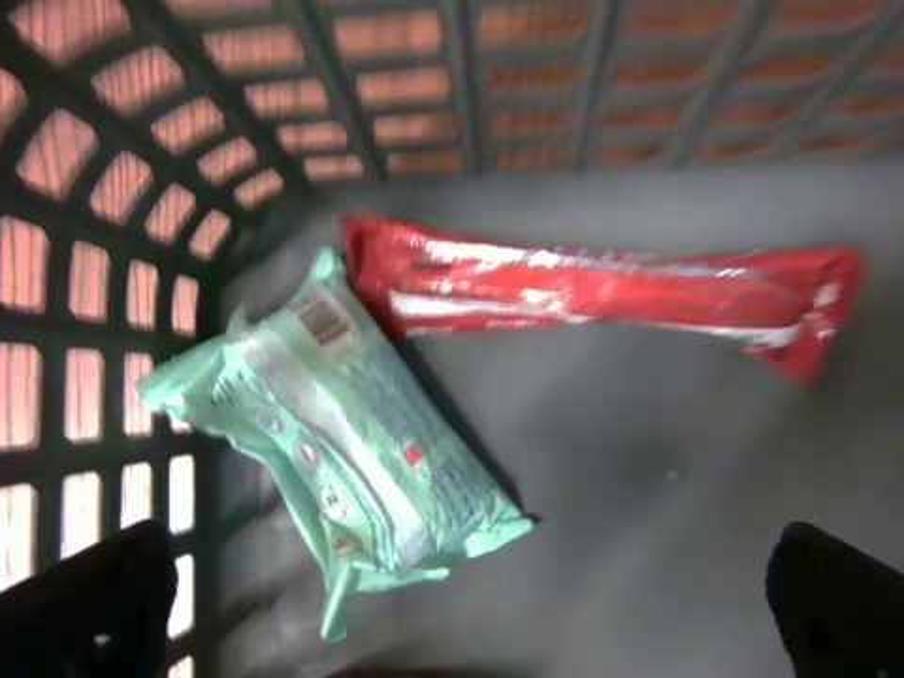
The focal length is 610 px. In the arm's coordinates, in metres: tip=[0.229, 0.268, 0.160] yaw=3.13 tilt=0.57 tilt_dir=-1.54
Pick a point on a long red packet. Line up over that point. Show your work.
Long red packet: pixel (439, 281)
Going straight down, the gripper lands at: (476, 472)
Error right in the picture ≈ -0.014 m
Error up in the picture ≈ 0.069 m
Picture right, in the arm's axes = (cos(yaw), sin(yaw)) = (cos(3.13), sin(3.13)) = (-1.000, 0.012)
Picture up, in the arm's axes = (-sin(yaw), cos(yaw)) = (-0.012, -1.000)
Move = error right × picture right + error up × picture up = -0.014 × (-1.000, 0.012) + 0.069 × (-0.012, -1.000) = (0.013, -0.069) m
New position = tip + move = (0.229, 0.268) + (0.013, -0.069) = (0.242, 0.199) m
Length of the move = √(0.013² + (-0.069)²) = 0.070 m
Lined up already (within 0.02 m)? 0.070 ≥ 0.02, so no
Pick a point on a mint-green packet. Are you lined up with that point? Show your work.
Mint-green packet: pixel (298, 387)
Going straight down, the gripper lands at: (476, 472)
Error right in the picture ≈ -0.058 m
Error up in the picture ≈ 0.029 m
Picture right, in the arm's axes = (cos(yaw), sin(yaw)) = (cos(3.13), sin(3.13)) = (-1.000, 0.012)
Picture up, in the arm's axes = (-sin(yaw), cos(yaw)) = (-0.012, -1.000)
Move = error right × picture right + error up × picture up = -0.058 × (-1.000, 0.012) + 0.029 × (-0.012, -1.000) = (0.058, -0.030) m
New position = tip + move = (0.229, 0.268) + (0.058, -0.030) = (0.287, 0.238) m
Length of the move = √(0.058² + (-0.030)²) = 0.065 m
Lined up (within 0.02 m)? 0.065 ≥ 0.02, so no
